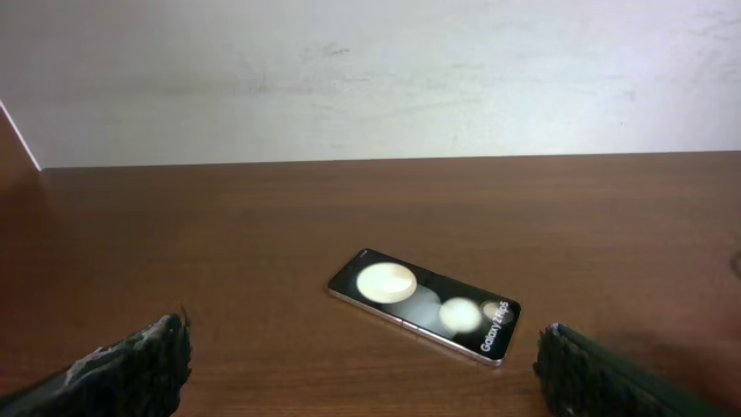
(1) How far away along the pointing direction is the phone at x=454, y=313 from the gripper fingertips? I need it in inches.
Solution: 7.1
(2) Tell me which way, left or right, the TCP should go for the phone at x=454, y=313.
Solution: right
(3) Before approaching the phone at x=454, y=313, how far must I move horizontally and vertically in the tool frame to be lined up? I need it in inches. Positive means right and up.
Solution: (2.8, -5.9)
